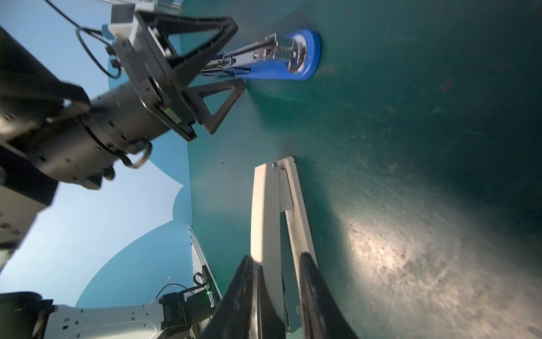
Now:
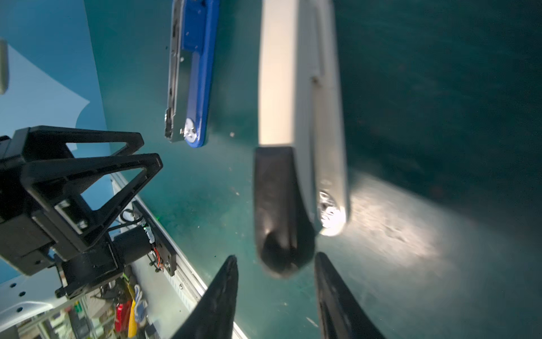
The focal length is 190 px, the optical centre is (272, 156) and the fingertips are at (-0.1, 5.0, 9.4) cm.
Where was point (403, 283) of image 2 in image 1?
out of view
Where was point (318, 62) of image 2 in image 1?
[287, 199]
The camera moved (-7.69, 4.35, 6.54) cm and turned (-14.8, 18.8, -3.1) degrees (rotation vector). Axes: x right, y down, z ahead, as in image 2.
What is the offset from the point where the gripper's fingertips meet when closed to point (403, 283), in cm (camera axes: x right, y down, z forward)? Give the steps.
In image 1: out of view, so can't triangulate
Depth ≈ 12.3 cm
Right of the camera ≈ 8.5 cm
Down from the camera ≈ 7.7 cm
Offset = (right, down, depth) - fingertips = (8.5, 7.7, 12.3) - (-0.1, 5.0, 9.4) = (8.6, 2.7, 2.9) cm
Is that point where the fingertips would close? no
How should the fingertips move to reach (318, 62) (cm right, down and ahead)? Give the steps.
In image 1: (287, 199)
Lens distortion: small
Without the rotation = (287, 199) rotated by (14.8, -18.8, 3.1) degrees = (223, 148)
Shift in x = 223 - 318 = -95 px
Pixels from centre = 223 - 272 = -49 px
Depth = (focal length * move right - pixels from centre * move ahead) / shift = (190 * (-7.69) - (-49) * 6.54) / (-95) = (-1461.1 - (-320.46)) / (-95) = -1140.64 / (-95) = 12.0 cm
Right of the camera ≈ 2.9 cm
Down from the camera ≈ -5.5 cm
Offset = (right, down, depth) - fingertips = (2.9, -5.5, 12.0) - (-0.1, 5.0, 9.4) = (3.0, -10.5, 2.6) cm
Is that point where the fingertips would close? no
